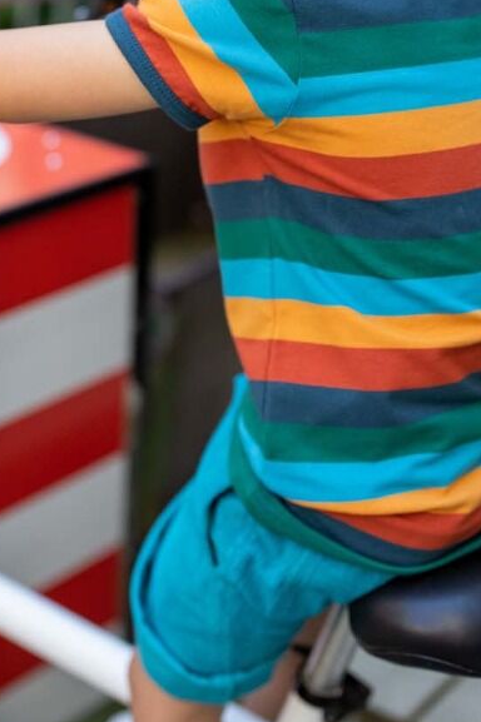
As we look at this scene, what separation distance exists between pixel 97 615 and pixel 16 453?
0.39 metres

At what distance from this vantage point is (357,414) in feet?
4.19

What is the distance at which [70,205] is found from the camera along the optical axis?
192 centimetres

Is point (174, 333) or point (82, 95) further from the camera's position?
point (174, 333)

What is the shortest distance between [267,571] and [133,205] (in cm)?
79

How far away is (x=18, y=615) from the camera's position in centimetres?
173

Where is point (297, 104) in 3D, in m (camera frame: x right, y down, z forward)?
(0.04, -0.19, 1.15)

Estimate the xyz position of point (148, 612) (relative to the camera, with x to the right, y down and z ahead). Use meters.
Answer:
(-0.09, 0.24, 1.45)

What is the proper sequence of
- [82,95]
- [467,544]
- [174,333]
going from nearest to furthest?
[82,95] → [467,544] → [174,333]

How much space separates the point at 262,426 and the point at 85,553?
3.16 ft

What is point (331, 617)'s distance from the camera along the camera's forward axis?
4.76ft

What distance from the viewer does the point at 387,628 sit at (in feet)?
4.31

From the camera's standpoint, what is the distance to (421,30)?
118cm

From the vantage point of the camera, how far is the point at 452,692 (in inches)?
74.6

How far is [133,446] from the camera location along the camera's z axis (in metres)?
2.50

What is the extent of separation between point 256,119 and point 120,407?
1038 millimetres

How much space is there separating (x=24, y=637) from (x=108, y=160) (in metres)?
0.65

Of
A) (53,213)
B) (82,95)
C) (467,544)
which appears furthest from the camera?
(53,213)

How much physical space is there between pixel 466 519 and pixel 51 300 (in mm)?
798

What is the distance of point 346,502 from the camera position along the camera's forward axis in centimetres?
130

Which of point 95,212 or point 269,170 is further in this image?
point 95,212

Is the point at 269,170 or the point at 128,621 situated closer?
the point at 269,170

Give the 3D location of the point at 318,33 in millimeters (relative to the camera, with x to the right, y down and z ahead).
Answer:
(58, -244, 1128)
